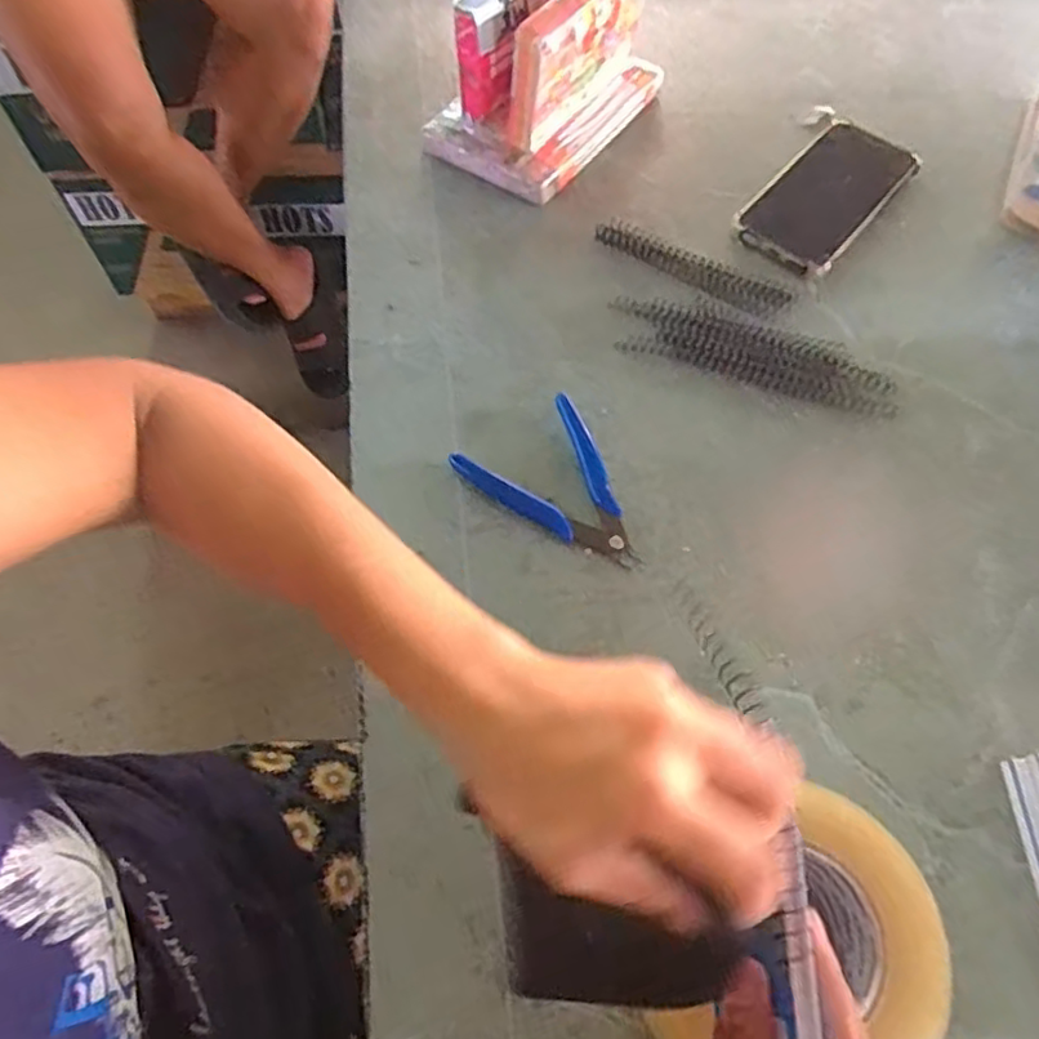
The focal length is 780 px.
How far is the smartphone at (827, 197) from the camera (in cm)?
60.8
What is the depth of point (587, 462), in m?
0.473
